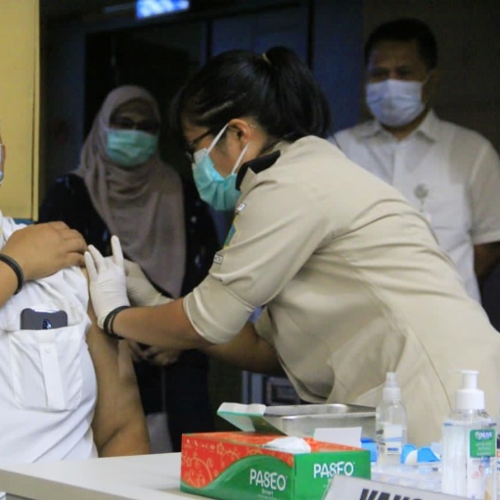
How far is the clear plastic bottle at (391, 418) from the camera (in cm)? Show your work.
Edges: (391, 371), (391, 465)
Physical size ~ 14.3 cm
Size in pixels = 465 - 371 = 94 px
Focal length ~ 950 px
Depth = focal length * physical size / size in pixels = 950 * 14.3 / 94 = 144.5 cm
